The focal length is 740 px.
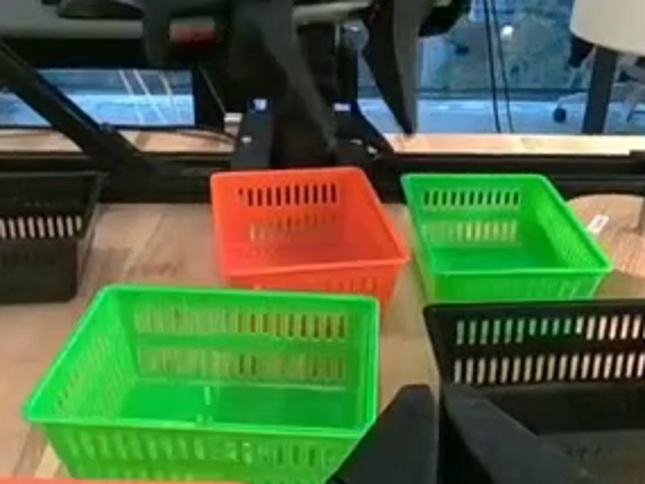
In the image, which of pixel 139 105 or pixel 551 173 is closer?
pixel 551 173

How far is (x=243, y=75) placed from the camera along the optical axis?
1.308 feet

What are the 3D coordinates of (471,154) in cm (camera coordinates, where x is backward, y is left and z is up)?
(-69.7, -14.3, 8.2)

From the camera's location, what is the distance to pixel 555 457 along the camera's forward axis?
0.076 meters

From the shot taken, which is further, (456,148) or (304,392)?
(456,148)

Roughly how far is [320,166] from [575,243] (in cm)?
23.3

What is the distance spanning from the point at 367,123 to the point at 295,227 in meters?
0.169

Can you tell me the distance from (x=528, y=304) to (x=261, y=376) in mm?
155

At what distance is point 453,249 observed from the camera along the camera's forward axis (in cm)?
56.2

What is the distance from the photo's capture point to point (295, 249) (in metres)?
0.555

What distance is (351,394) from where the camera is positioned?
1.332 ft

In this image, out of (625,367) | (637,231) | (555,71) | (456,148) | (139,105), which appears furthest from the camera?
(555,71)

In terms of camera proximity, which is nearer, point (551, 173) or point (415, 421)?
point (415, 421)

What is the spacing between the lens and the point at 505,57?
342.6 cm

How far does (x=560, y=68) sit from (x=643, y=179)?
3002mm

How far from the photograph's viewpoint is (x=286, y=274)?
426mm

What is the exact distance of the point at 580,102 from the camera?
3394 millimetres

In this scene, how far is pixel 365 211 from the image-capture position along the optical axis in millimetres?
525

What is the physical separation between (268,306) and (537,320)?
0.490ft

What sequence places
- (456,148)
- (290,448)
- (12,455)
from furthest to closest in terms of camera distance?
(456,148) → (12,455) → (290,448)

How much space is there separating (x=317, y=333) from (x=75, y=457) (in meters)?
0.140

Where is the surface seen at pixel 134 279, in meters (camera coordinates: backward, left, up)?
(-0.520, 0.129, -0.027)

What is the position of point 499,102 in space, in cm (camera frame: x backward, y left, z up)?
(-339.0, -82.0, 64.0)
